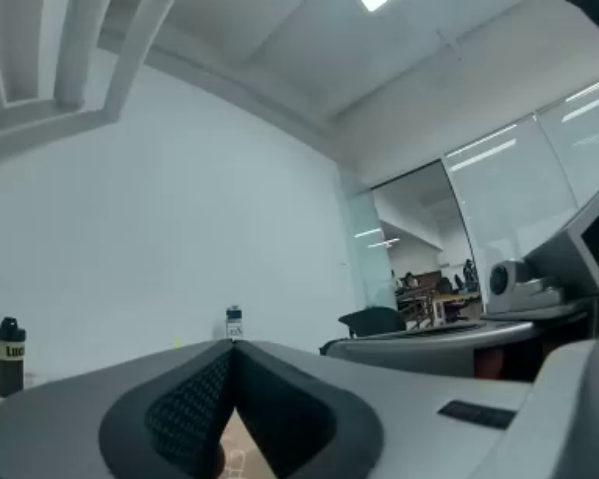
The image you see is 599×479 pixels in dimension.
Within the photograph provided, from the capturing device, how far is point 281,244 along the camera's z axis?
1.509 m

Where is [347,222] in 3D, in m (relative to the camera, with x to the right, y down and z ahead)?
(0.464, -0.163, 2.335)

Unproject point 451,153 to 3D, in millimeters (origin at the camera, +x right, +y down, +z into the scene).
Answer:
(1763, -915, 2481)

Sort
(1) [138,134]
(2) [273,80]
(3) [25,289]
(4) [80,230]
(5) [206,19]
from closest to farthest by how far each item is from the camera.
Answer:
(3) [25,289] < (4) [80,230] < (1) [138,134] < (5) [206,19] < (2) [273,80]

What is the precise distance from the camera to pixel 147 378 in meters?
0.063

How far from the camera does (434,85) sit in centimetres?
246.9

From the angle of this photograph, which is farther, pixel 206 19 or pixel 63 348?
pixel 206 19

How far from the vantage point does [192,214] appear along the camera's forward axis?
1.052 metres

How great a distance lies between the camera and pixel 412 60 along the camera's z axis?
2363 millimetres

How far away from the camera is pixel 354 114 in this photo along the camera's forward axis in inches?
118.94

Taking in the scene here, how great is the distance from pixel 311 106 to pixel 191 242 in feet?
8.348

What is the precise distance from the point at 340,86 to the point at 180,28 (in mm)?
1979

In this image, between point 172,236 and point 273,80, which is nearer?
point 172,236

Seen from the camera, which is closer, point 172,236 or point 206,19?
point 172,236

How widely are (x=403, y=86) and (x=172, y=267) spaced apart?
3.301m

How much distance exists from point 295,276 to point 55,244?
4.269ft

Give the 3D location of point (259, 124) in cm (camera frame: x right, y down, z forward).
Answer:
(-27.7, -88.9, 166.4)

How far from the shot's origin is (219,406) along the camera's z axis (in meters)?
0.089

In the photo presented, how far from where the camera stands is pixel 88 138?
69.4cm

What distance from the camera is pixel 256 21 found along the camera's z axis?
59.40 inches

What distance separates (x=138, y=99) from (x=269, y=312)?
1388mm

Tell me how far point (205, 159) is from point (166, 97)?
455 millimetres

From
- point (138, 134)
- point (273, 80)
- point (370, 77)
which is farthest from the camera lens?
point (370, 77)
